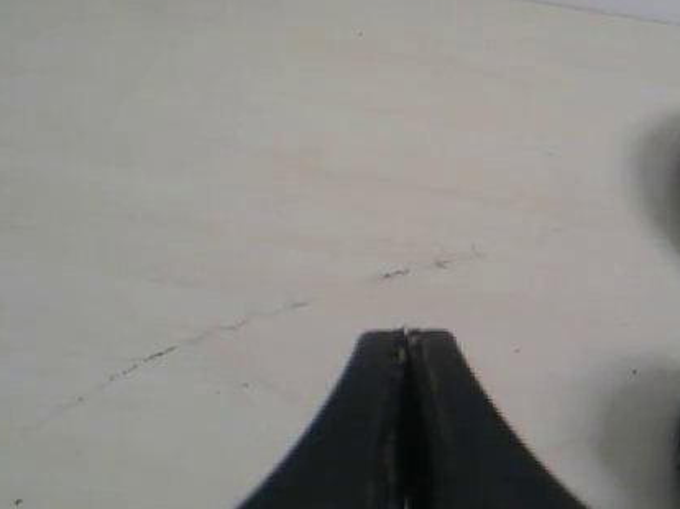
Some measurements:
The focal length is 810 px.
Let me know the depth of the spot at <289, 97>. A rough figure will do. Say it as you would aloud.
Fifty centimetres
I'd like the distance from the camera to the spot at <248, 43>. A rough figure will do. Say it as you would aloud.
Fifty-four centimetres
Estimate, in the real 3D scene, the distance from the spot at <289, 97> to the spot at <69, 437>. A rough figure will do. Say it as you would aloud.
Twenty-six centimetres
Does the spot at <148, 362> lie beyond 20 centimetres of the camera? Yes or no?
Yes
If you measured straight from the spot at <253, 82> to the spot at <94, 403> with a ruler, what would you get? A rough figure will do. Say it as you would aloud.
Twenty-five centimetres
Which is at less depth: the spot at <253, 82> or the spot at <284, 355>?
The spot at <284, 355>
please estimate depth for the spot at <69, 437>
A rough figure will do. Say it as you would aloud.
Thirty-one centimetres
More than 20 centimetres between the camera and the spot at <94, 403>? Yes or no?
Yes
